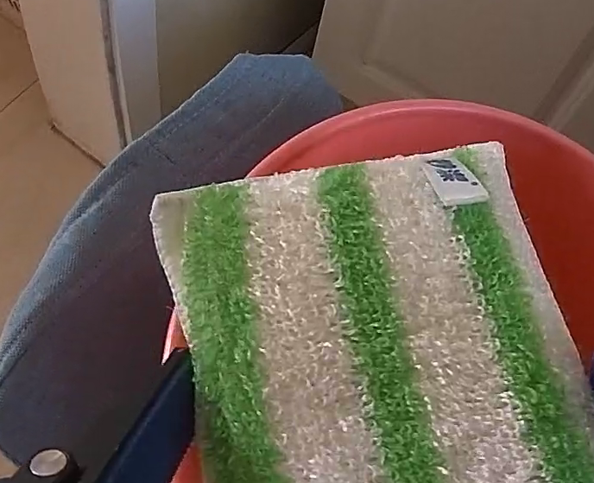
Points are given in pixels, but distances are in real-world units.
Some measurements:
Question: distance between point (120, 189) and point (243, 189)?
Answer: 3.5 in

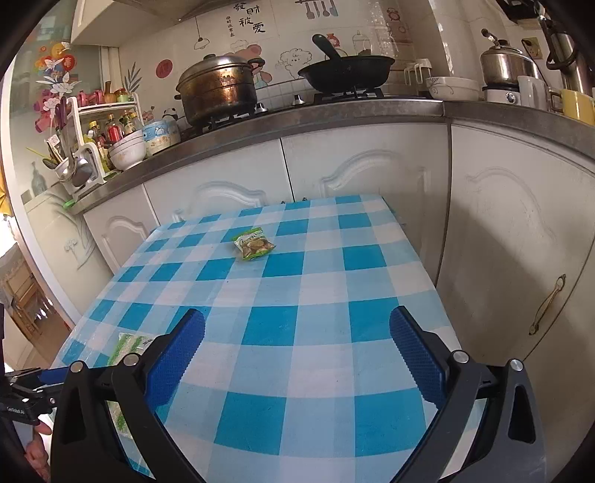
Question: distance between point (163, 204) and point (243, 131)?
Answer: 12.6 in

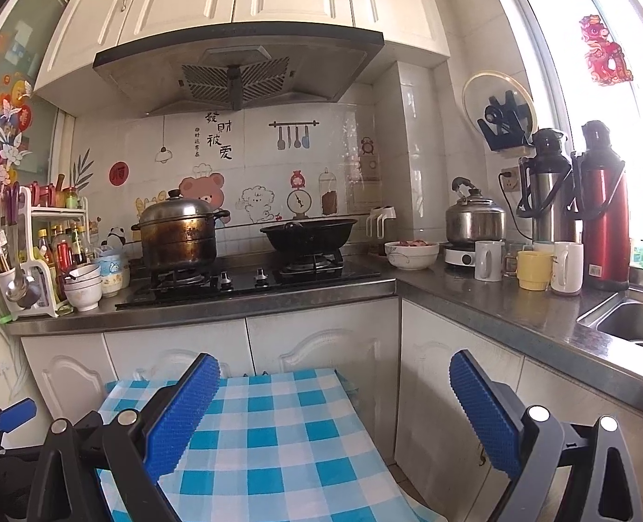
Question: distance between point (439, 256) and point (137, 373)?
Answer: 41.3 in

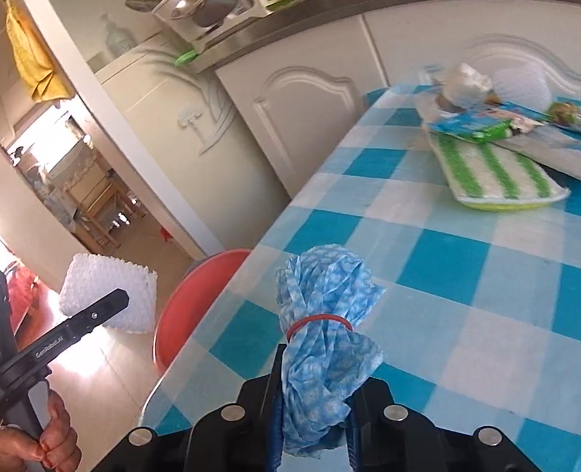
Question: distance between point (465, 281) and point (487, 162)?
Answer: 4.3 in

